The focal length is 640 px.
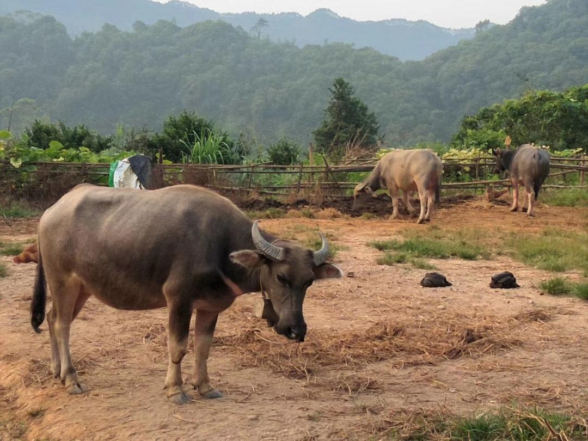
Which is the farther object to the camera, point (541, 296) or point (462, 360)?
point (541, 296)

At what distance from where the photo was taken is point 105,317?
6508mm

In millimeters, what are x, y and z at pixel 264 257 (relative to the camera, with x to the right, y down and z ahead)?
(-192, 243, 4242)

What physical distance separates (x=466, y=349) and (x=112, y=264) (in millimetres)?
2999

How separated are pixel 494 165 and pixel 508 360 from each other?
561 inches

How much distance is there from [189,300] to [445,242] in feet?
22.9

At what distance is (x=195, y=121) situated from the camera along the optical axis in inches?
896

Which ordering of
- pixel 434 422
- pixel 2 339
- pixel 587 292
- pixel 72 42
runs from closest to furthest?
pixel 434 422 < pixel 2 339 < pixel 587 292 < pixel 72 42

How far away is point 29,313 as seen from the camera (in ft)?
21.2

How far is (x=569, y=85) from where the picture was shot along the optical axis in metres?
49.4

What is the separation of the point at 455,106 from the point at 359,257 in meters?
46.7

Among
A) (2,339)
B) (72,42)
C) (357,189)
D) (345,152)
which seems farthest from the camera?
(72,42)

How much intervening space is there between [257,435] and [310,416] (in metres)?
0.41

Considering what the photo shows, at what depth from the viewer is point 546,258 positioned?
8.98 metres

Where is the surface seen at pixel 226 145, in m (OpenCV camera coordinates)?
(-2.22, -2.47, 21.17)

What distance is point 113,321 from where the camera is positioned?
251 inches

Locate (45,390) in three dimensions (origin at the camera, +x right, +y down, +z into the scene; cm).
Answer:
(-182, 125, 472)

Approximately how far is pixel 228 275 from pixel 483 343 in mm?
2488

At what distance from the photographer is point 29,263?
349 inches

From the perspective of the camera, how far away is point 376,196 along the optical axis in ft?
54.3

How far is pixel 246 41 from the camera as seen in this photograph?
72438mm

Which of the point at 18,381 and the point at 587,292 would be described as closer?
the point at 18,381

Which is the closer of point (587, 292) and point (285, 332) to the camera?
point (285, 332)
